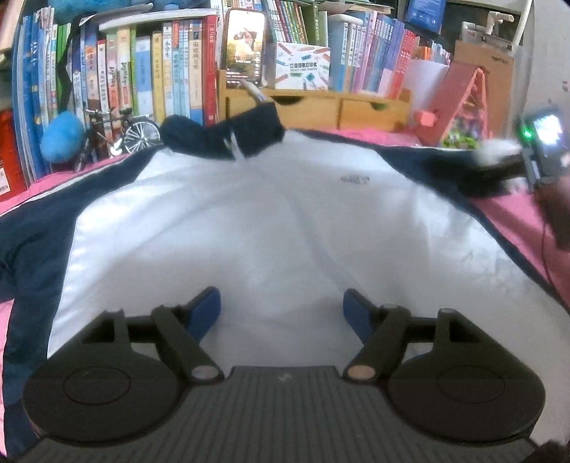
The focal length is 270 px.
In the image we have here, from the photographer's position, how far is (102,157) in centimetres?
33.3

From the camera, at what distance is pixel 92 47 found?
0.822ft

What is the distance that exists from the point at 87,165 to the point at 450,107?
0.69 meters

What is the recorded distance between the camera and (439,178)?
31.6 cm

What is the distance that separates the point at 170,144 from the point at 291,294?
0.27 meters

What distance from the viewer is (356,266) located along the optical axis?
18.1cm

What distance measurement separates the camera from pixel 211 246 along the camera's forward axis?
7.13 inches

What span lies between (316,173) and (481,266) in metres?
0.21

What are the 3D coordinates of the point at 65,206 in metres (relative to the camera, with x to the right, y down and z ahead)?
(-0.220, -0.024, 0.201)

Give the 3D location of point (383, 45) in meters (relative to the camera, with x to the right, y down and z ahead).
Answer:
(0.238, -0.444, 0.491)

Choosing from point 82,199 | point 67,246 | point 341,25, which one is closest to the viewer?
point 67,246

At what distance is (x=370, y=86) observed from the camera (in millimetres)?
544

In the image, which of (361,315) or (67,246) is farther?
(67,246)

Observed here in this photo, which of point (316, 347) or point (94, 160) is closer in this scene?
point (316, 347)

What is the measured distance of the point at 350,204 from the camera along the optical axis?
0.836 feet

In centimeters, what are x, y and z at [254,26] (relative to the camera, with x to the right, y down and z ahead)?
(-5.3, -37.0, 37.8)

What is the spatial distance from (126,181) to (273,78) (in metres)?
0.31

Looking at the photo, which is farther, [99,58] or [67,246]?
[99,58]

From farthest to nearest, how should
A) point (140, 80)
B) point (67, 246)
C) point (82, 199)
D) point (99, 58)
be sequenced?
point (140, 80) > point (99, 58) > point (82, 199) > point (67, 246)

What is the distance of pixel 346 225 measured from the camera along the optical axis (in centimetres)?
22.3

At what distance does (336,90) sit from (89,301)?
54.3 centimetres

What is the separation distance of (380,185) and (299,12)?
41.3 centimetres

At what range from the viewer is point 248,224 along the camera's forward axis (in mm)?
209
